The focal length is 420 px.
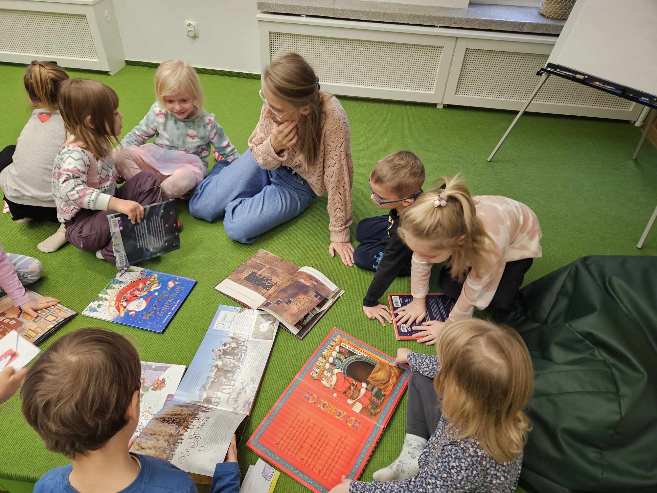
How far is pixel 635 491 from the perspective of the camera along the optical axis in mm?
1086

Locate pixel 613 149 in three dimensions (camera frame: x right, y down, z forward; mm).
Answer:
(1983, -673, 2898)

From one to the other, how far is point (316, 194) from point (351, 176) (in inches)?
7.9

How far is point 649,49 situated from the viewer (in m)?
2.00

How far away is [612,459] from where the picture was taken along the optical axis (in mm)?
1086

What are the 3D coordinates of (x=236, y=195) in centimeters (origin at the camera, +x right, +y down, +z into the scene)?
(-46, -25, 206)

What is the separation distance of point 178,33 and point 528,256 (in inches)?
125

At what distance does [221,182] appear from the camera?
6.81 feet

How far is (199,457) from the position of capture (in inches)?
45.3

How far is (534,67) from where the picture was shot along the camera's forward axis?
3.00 m

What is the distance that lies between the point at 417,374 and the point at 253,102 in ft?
8.24

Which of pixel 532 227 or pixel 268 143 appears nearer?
pixel 532 227

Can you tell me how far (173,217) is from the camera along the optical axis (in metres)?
1.87

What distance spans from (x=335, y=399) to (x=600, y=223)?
1.82m

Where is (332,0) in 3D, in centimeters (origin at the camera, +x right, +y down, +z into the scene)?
(3, -178, 302)

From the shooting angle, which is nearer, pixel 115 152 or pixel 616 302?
pixel 616 302

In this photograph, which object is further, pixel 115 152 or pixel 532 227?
pixel 115 152

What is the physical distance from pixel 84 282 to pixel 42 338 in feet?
1.01

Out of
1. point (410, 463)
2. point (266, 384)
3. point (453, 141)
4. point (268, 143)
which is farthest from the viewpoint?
point (453, 141)

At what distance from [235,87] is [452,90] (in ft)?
5.61

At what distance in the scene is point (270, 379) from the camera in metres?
1.47

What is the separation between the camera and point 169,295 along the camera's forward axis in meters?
1.72

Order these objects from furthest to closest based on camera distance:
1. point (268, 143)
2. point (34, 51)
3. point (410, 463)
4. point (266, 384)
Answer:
point (34, 51) → point (268, 143) → point (266, 384) → point (410, 463)
